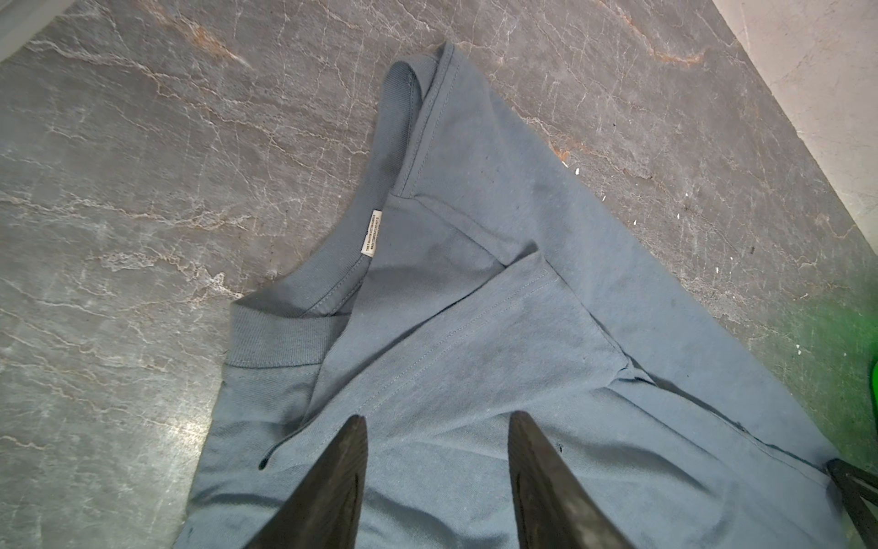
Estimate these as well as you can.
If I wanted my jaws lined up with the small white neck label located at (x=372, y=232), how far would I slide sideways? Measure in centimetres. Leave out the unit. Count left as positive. 3.9
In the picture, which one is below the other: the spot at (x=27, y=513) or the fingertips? the spot at (x=27, y=513)
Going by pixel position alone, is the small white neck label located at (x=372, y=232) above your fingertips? yes
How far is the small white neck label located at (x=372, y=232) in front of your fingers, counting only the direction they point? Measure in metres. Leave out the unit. 0.116
